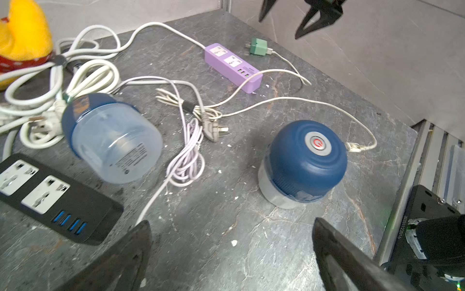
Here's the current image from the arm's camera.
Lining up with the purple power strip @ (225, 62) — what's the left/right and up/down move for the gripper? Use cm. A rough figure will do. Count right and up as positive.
(-2, +7)
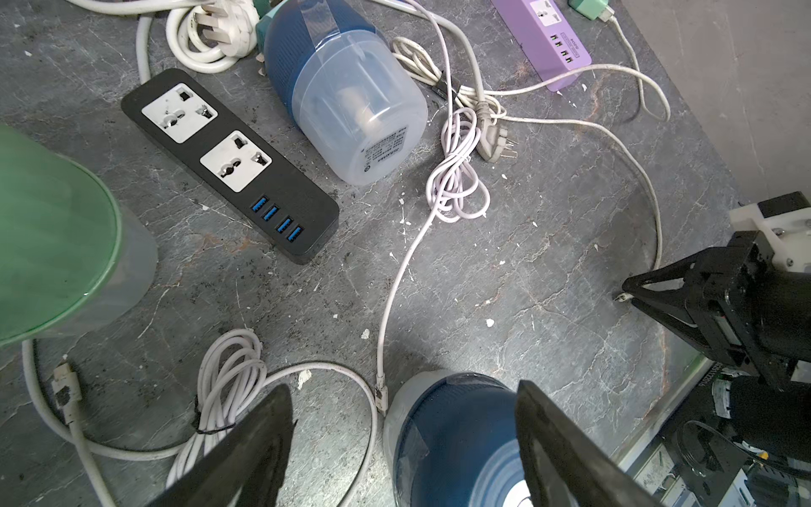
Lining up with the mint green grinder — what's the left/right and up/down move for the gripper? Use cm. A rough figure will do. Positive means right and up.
(-15, +3)
